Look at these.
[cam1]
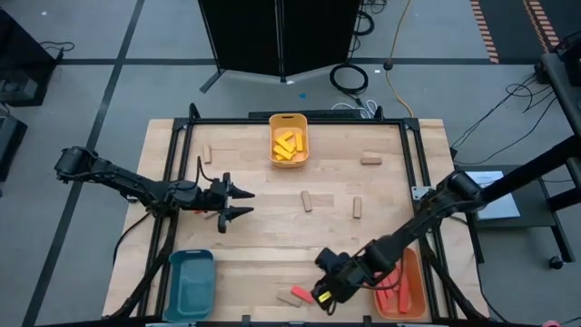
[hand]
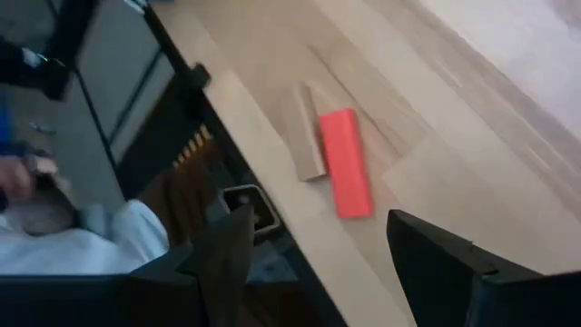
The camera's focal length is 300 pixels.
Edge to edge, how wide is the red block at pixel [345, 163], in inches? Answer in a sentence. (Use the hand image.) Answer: It's about 1.0 inches across.
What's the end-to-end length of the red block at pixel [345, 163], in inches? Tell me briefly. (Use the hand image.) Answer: Looks like 3.0 inches.
